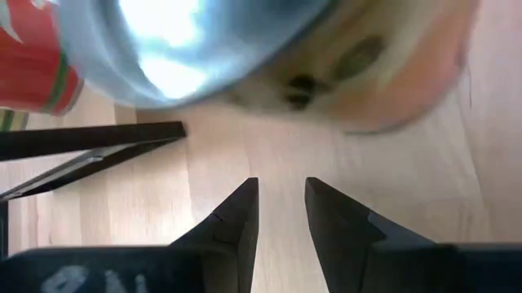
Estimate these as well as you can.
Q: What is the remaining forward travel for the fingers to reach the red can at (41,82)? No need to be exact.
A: about 4 centimeters
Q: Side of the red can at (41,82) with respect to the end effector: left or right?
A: left
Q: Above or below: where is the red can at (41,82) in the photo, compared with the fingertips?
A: above
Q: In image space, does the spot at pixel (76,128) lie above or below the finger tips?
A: above
